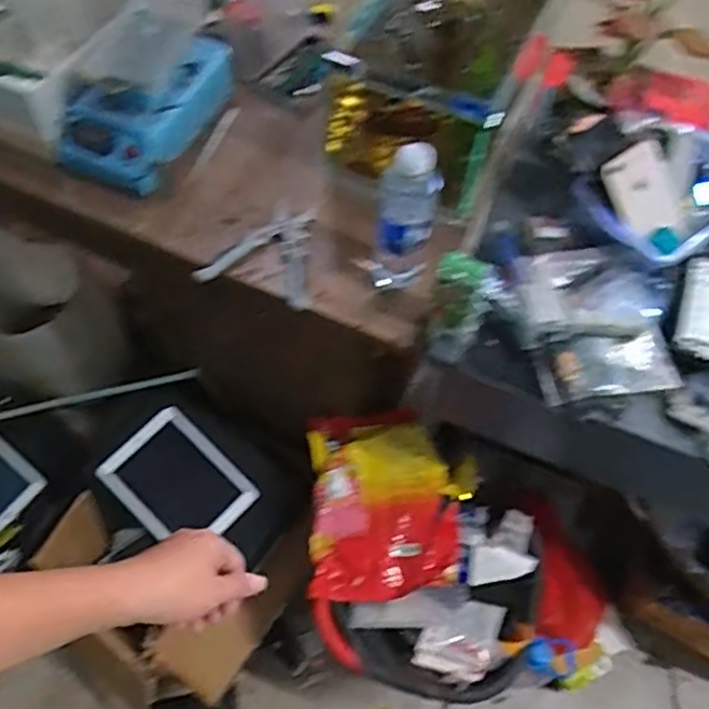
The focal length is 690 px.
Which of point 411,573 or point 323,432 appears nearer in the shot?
point 411,573

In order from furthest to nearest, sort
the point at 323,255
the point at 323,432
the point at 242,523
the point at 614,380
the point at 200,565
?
the point at 242,523 → the point at 323,432 → the point at 323,255 → the point at 614,380 → the point at 200,565

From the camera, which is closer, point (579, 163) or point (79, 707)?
point (579, 163)

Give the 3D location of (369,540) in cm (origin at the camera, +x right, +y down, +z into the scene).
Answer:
(2.2, 28.0, 103.6)

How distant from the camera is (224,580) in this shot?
23.85 inches

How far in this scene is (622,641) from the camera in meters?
1.322

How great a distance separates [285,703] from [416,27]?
3.774ft

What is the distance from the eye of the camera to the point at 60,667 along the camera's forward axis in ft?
4.097

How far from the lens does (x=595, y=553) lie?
1352mm

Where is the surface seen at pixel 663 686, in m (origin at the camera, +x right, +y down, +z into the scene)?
(0.579, 0.623, 1.290)

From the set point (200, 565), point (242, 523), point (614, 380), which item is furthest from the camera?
point (242, 523)

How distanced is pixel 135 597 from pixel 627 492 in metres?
0.854

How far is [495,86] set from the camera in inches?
31.92

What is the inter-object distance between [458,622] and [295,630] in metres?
0.446

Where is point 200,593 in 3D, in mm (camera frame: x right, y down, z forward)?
(-129, 201, 578)

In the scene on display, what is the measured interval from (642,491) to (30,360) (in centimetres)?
125.1

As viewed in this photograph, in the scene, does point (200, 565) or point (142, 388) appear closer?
point (200, 565)

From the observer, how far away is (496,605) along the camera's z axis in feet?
3.419

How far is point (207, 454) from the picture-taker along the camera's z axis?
122.2cm

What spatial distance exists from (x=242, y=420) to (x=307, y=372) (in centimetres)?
15.7

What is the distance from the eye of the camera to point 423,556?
101.2 centimetres

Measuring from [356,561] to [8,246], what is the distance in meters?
0.906

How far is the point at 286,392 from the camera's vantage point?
47.39 inches
